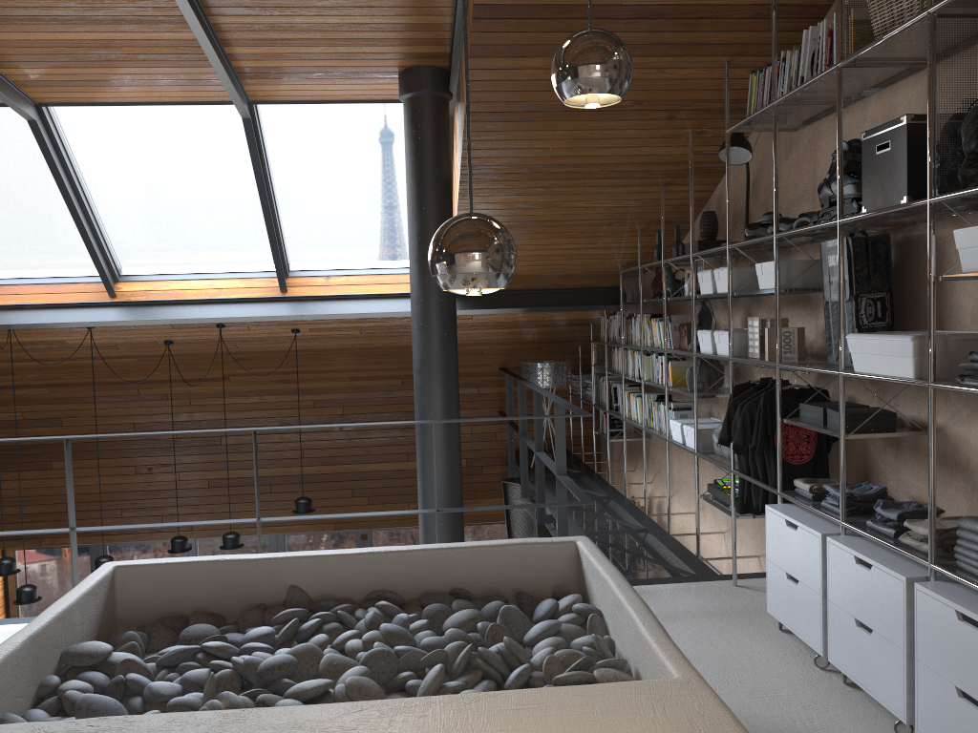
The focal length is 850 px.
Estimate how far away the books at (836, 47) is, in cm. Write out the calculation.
Endpoints: (834, 12), (829, 69)
True size ~ 22.8 cm
Size in the image = sqrt((834 - 829)**2 + (69 - 12)**2) = 57 px
Depth = focal length * true size / size in the image = 850 * 22.8 / 57 = 340.0 cm
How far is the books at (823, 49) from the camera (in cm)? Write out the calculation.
Endpoints: (823, 20), (822, 73)
True size ~ 21.9 cm
Size in the image = sqrt((823 - 822)**2 + (73 - 20)**2) = 53 px
Depth = focal length * true size / size in the image = 850 * 21.9 / 53 = 351.2 cm
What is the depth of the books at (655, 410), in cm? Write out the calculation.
Endpoints: (654, 394), (655, 430)
True size ~ 25.8 cm
Size in the image = sqrt((655 - 654)**2 + (430 - 394)**2) = 36 px
Depth = focal length * true size / size in the image = 850 * 25.8 / 36 = 609.2 cm
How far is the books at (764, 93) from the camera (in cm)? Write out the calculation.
Endpoints: (777, 65), (750, 116)
True size ~ 28.5 cm
Size in the image = sqrt((777 - 750)**2 + (116 - 65)**2) = 58 px
Depth = focal length * true size / size in the image = 850 * 28.5 / 58 = 417.7 cm
